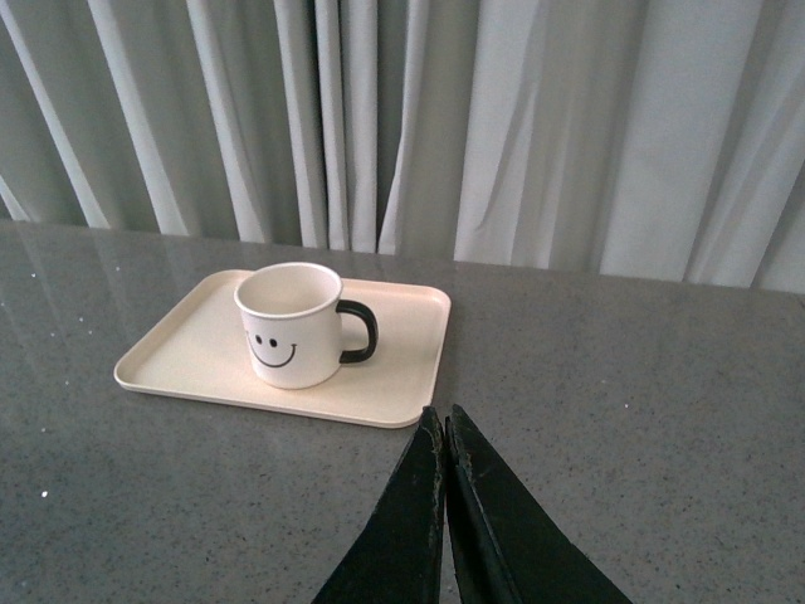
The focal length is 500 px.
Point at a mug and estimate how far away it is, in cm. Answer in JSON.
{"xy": [289, 302], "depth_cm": 49.9}
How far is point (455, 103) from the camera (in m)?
0.591
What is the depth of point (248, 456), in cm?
40.0
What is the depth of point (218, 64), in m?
0.599
